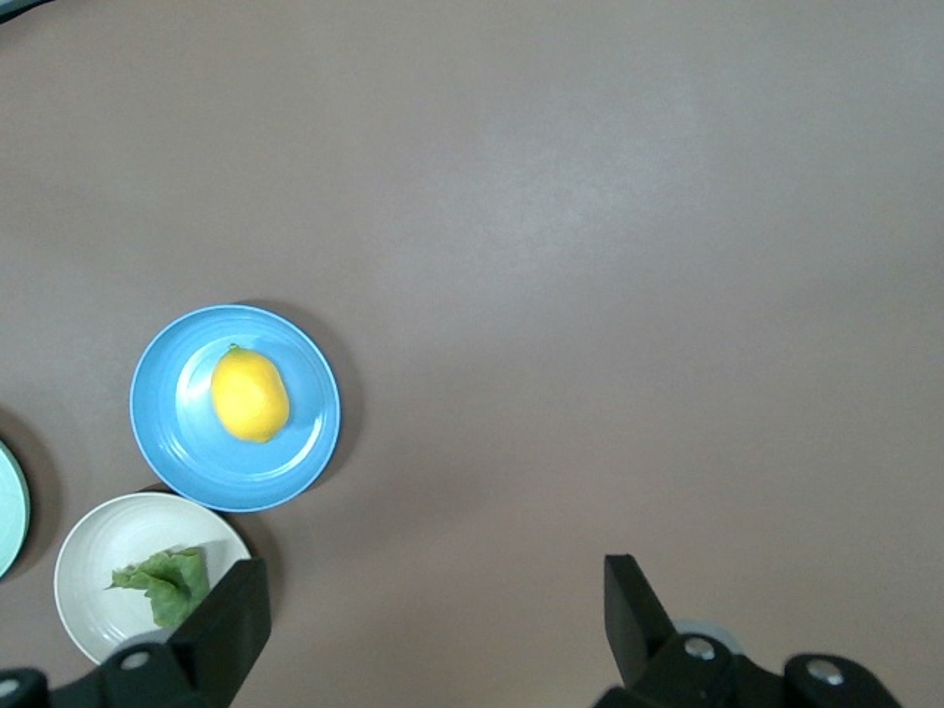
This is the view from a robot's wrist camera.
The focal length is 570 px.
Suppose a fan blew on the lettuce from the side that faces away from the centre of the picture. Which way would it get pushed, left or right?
right
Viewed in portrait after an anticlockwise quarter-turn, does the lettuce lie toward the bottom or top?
bottom
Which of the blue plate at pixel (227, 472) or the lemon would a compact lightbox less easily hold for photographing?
the blue plate
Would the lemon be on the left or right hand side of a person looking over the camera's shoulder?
left
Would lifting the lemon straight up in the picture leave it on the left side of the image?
yes
